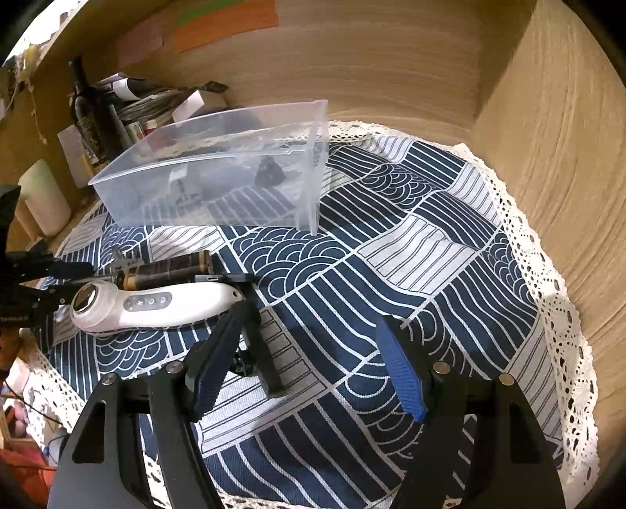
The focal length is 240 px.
> If I'm looking through this camera, how far away is pixel (330,311)?
~14.8 cm
> between pixel (205,193) and pixel (450,253) which is further from camera
pixel (205,193)
> Which sits closer to the camera, pixel (181,282) or pixel (386,157), in this frame?
pixel (181,282)
> what is distance of pixel (449,366) to the camera
~7.1 cm
> Tell me the distance from the camera to pixel (399,382).
~8.1 cm
> How far from pixel (450,253) is pixel (181,282)?
~20.4 cm
> If you measured straight from pixel (330,311) to pixel (386,157) with a ruler, what would you get?
~23.2 cm
> Let me check the distance from pixel (449,366) to pixel (399,382).
~2.1 cm
